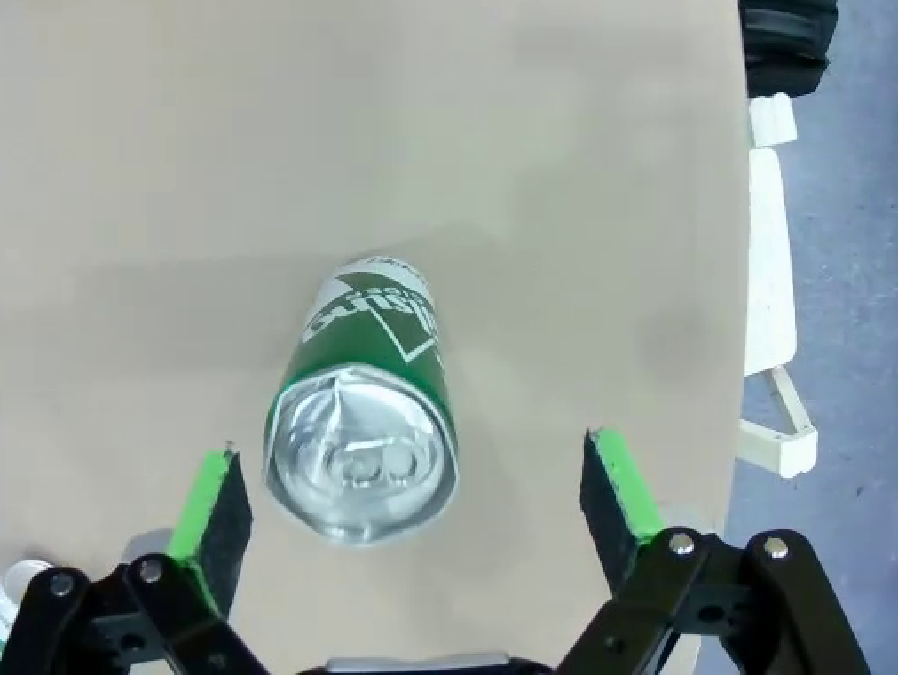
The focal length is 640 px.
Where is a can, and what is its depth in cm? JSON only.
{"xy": [362, 448], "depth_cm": 15.3}
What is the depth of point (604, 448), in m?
0.139
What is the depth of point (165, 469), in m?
0.299
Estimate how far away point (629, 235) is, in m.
0.286
